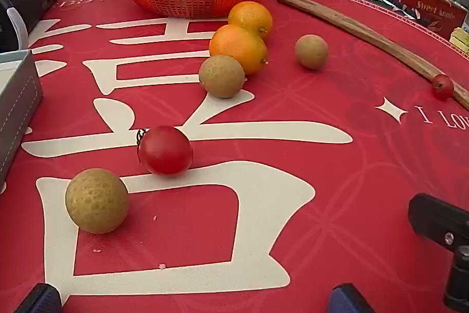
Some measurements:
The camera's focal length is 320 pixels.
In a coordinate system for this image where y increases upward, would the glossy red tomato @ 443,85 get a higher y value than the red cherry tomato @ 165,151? yes
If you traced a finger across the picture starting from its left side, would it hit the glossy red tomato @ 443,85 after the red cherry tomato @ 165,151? yes
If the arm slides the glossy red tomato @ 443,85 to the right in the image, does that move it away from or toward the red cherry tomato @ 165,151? away from
